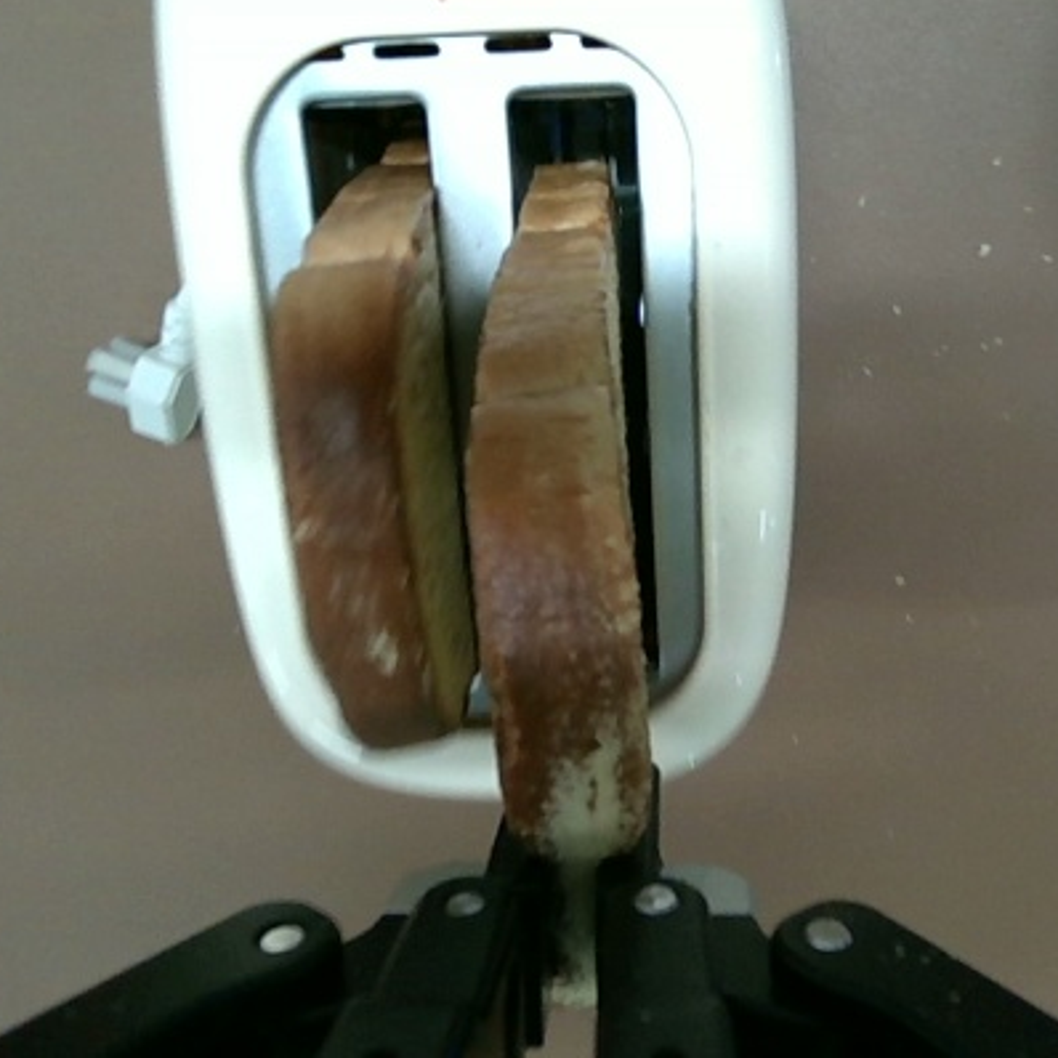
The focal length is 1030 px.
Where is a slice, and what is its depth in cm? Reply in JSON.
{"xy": [360, 325], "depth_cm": 16.4}
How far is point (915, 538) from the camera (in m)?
0.39
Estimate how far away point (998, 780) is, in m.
0.42
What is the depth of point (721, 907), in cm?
32.6
